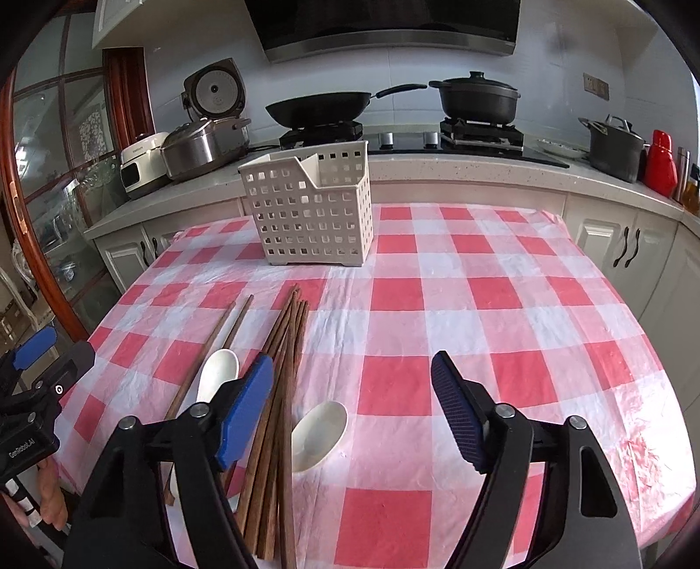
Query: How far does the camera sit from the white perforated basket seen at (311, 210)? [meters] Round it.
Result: 0.31
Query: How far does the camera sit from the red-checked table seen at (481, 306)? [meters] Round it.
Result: 0.26
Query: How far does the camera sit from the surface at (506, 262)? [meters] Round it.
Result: 0.32
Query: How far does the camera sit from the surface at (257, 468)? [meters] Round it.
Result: 0.15
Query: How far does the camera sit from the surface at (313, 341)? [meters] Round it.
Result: 0.25
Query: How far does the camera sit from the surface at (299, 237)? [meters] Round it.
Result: 0.34
